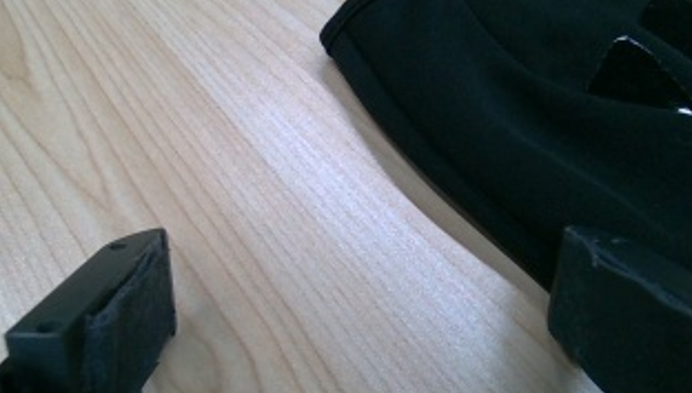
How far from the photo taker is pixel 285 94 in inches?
5.25

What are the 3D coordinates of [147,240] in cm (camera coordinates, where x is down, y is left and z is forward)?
(0.7, 3.3, 7.8)

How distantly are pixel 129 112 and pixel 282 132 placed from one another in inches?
1.66

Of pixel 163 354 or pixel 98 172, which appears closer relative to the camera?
pixel 163 354

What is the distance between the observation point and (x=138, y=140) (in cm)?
12.3

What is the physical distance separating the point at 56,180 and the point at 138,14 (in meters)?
0.063

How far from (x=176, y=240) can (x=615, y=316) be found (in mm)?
87

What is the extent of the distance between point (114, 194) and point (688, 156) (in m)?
0.123

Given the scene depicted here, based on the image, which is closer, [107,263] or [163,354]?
[107,263]

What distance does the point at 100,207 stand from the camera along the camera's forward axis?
0.112 m

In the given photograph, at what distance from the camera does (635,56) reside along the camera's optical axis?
12.2 centimetres

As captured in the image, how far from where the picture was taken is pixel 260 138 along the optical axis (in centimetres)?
12.5

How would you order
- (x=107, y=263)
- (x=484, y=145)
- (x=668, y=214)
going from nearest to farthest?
(x=107, y=263)
(x=668, y=214)
(x=484, y=145)

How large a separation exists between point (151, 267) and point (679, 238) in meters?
0.094

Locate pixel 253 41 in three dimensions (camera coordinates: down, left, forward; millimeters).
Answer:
(-46, 28, 144)

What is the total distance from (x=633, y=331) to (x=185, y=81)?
120mm

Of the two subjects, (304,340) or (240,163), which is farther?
(240,163)

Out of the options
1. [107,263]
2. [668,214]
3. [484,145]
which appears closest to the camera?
[107,263]

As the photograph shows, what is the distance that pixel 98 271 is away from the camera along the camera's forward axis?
0.221ft

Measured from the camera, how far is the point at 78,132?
123mm

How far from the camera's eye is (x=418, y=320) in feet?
0.333

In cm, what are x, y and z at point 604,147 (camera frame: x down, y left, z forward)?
(-1.0, -5.2, 10.0)

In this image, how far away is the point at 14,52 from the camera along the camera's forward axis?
13.8 centimetres
